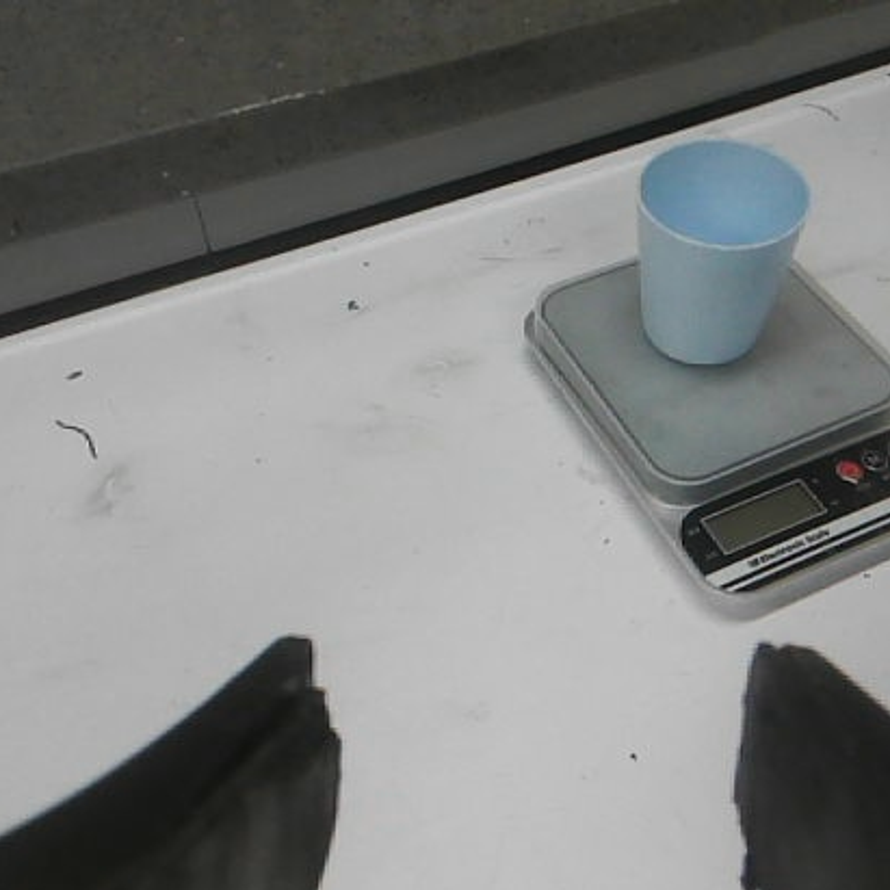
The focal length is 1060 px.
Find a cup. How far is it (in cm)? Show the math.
Location: (724, 204)
Edges: (724, 141), (724, 362)
Size in pixels = 362 - 141 = 221 px
Physical size ~ 9.9 cm
Distance = focal length * physical size / size in pixels = 1060 * 9.9 / 221 = 47.5 cm
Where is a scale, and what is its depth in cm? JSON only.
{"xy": [787, 470], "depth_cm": 48.6}
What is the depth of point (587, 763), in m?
0.419
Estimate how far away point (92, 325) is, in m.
0.571
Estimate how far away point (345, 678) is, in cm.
44.2
